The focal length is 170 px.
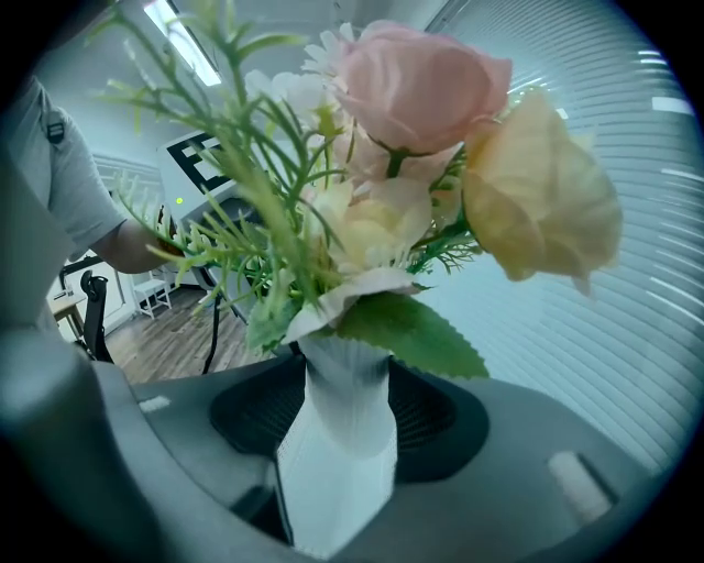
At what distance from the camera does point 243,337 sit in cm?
171.1

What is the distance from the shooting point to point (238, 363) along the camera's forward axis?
1.337 m
